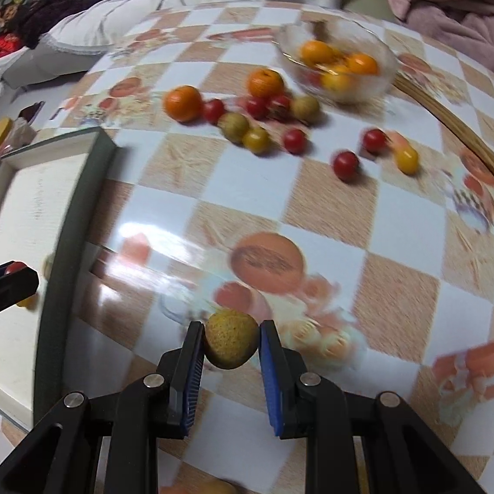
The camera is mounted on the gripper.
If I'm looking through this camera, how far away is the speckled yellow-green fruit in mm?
Looks like 105 millimeters.
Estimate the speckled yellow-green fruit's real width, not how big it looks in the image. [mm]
Best guess: 23 millimeters.
